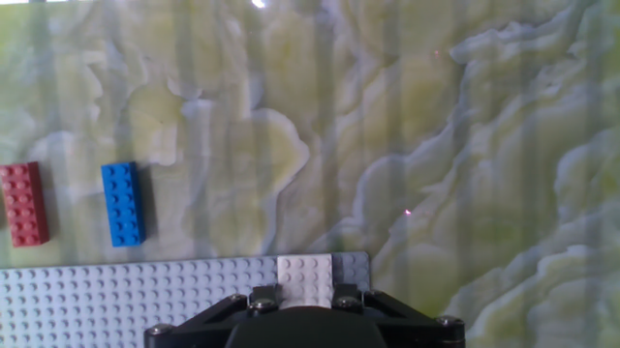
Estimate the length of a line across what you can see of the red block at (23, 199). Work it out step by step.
Physical span ~ 4.6 cm
Edge pixels: (18, 165), (31, 245)
Span in the image = sqrt((31 - 18)**2 + (245 - 165)**2) = 81 px
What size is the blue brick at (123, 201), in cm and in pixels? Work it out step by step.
Physical span ~ 4.7 cm
Edge pixels: (118, 164), (130, 245)
Span in the image = sqrt((130 - 118)**2 + (245 - 164)**2) = 82 px
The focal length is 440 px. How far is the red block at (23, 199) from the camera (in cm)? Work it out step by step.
Distance from the camera = focal length * physical span / span in the image = 440 * 4.6 / 81 = 25.0 cm
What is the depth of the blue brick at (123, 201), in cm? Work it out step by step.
Distance from the camera = focal length * physical span / span in the image = 440 * 4.7 / 82 = 25.2 cm
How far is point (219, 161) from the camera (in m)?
0.259
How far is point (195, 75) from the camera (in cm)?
25.3
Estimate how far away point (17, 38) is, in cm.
24.8
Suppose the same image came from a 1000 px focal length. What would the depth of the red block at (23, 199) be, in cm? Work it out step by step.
Distance from the camera = focal length * physical span / span in the image = 1000 * 4.6 / 81 = 56.8 cm
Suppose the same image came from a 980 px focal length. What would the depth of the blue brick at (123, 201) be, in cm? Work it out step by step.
Distance from the camera = focal length * physical span / span in the image = 980 * 4.7 / 82 = 56.2 cm
